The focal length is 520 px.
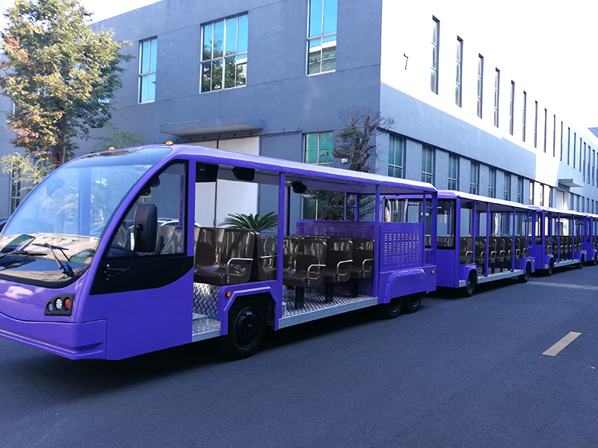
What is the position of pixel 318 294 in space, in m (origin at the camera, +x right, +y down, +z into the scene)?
(0.31, 1.14, 8.41)

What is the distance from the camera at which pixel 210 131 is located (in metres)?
21.4

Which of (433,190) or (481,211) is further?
(481,211)

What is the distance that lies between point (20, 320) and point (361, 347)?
409 cm

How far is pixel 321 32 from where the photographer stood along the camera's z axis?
19.1 meters

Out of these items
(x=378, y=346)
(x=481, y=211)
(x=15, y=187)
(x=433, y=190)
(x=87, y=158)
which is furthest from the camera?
(x=15, y=187)

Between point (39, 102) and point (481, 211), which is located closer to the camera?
point (481, 211)

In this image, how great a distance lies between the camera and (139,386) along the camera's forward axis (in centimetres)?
511

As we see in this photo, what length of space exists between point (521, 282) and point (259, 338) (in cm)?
1182

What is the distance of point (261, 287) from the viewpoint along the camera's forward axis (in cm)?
624

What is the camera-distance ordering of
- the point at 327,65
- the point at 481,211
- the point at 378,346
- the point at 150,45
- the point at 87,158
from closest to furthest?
the point at 87,158
the point at 378,346
the point at 481,211
the point at 327,65
the point at 150,45

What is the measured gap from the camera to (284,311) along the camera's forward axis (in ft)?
22.1

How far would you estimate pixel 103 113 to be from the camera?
23974 millimetres

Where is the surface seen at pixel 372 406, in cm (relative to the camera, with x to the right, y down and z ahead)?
(66, 164, 469)

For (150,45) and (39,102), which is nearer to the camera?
(39,102)

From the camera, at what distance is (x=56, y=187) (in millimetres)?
5707

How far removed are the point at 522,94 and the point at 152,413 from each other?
3418 cm

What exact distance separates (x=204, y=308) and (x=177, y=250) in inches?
43.0

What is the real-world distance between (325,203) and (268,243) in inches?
302

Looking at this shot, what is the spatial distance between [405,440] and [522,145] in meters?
32.6

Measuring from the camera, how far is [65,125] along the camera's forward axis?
72.1 ft

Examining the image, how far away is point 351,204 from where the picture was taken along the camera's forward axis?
11246mm

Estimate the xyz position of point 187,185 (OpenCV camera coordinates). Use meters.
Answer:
(-1.18, -0.40, 5.50)
